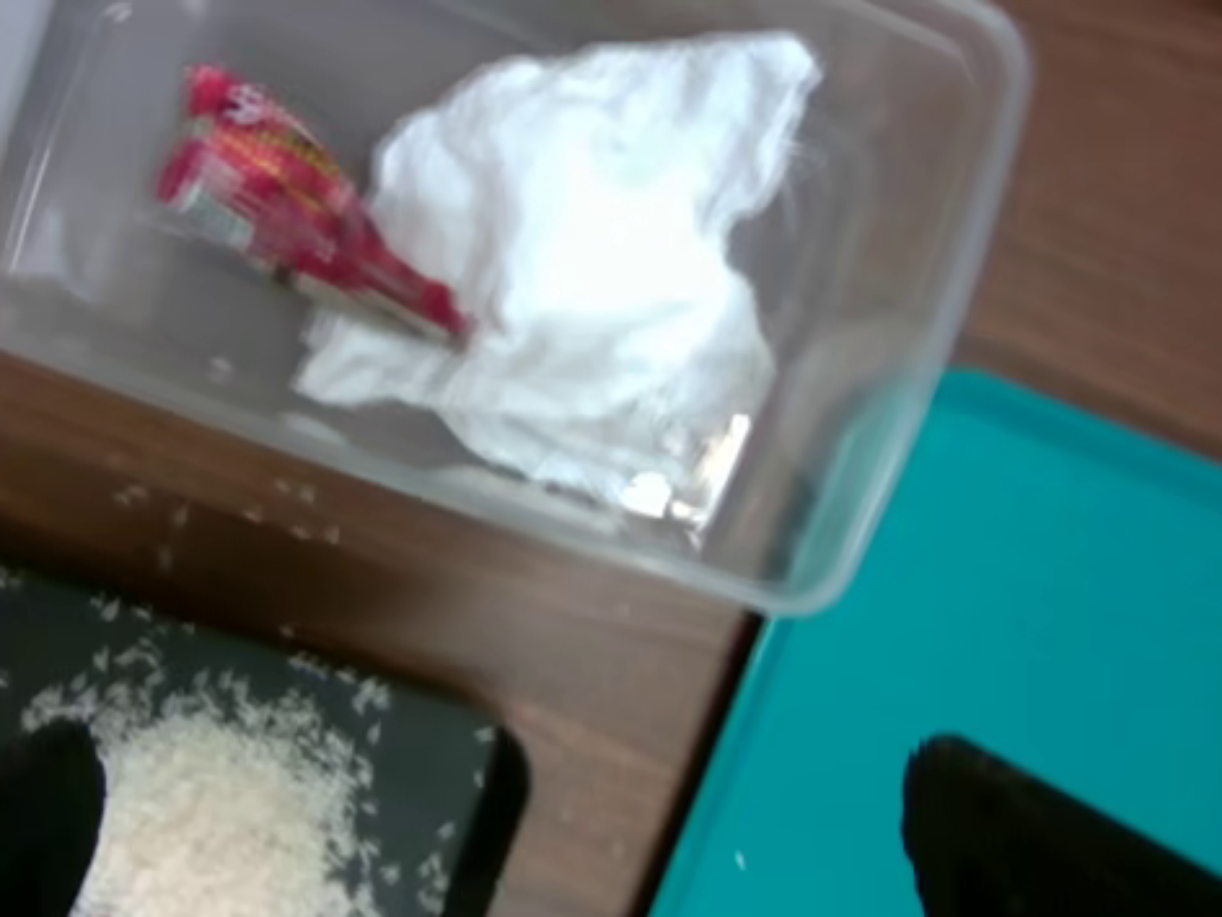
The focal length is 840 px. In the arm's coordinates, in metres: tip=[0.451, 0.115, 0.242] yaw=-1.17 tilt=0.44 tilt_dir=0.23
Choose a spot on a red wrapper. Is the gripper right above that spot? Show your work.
Red wrapper: pixel (255, 185)
Where the gripper would land: (460, 536)
Error right in the picture: about -0.076 m
Error up in the picture: about 0.131 m
Picture right, in the arm's axes = (cos(yaw), sin(yaw)) = (cos(-1.17), sin(-1.17)) = (0.390, -0.921)
Picture up, in the arm's axes = (-sin(yaw), cos(yaw)) = (0.921, 0.390)
Move = error right * picture right + error up * picture up = -0.076 * (0.390, -0.921) + 0.131 * (0.921, 0.390) = (0.091, 0.121) m
Goal = tip + move = (0.451, 0.115) + (0.091, 0.121) = (0.542, 0.236) m
Length of the move = sqrt(0.091^2 + 0.121^2) = 0.151 m
Lined up (within 0.02 m)? 0.151 >= 0.02, so no
